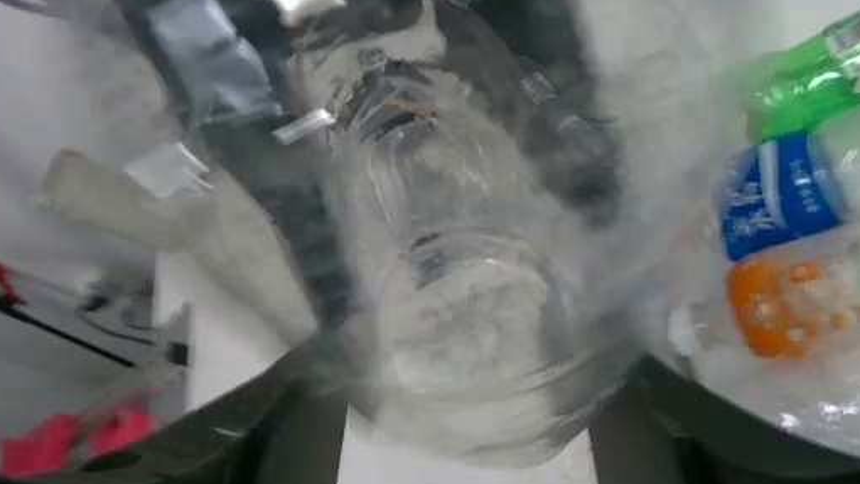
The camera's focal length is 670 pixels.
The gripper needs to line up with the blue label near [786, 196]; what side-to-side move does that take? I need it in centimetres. 18.0 cm to the right.
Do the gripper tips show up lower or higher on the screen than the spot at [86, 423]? Higher.
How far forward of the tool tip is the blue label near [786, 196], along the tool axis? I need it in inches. 7.1 in.
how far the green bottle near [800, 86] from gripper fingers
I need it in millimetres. 339 mm.
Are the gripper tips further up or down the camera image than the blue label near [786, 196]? Down.
